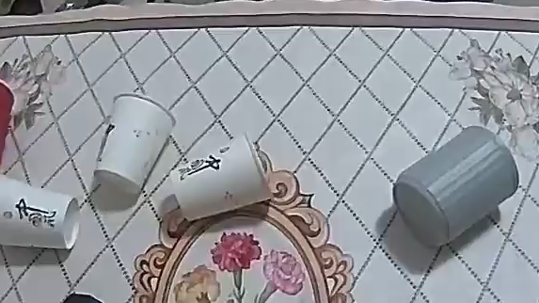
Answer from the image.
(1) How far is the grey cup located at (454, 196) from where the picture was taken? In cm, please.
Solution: 51.9 cm
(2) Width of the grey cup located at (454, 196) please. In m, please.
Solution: 0.083 m
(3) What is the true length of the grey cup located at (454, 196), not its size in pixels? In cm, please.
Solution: 12.2 cm
